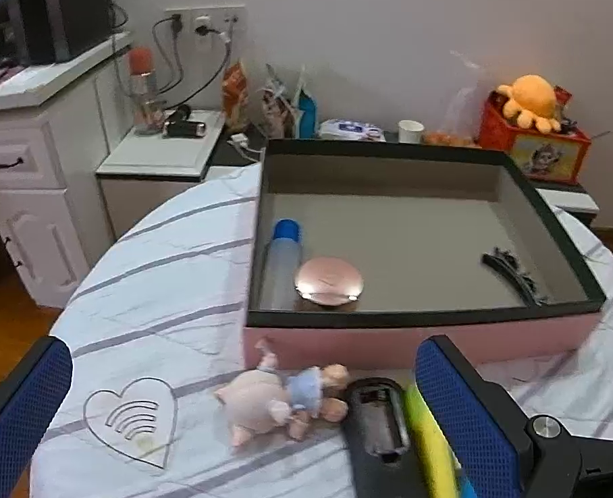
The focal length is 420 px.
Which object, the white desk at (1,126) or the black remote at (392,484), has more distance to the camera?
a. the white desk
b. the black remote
a.
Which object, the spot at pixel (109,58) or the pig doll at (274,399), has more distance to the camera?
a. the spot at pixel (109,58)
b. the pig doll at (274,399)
a.
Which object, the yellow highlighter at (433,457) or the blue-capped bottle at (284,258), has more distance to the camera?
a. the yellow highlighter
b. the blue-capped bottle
b.
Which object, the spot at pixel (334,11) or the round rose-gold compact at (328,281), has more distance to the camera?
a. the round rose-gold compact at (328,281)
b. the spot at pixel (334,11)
b.
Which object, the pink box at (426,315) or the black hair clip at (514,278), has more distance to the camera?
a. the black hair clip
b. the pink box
a.
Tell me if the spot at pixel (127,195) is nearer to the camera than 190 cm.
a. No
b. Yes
b.
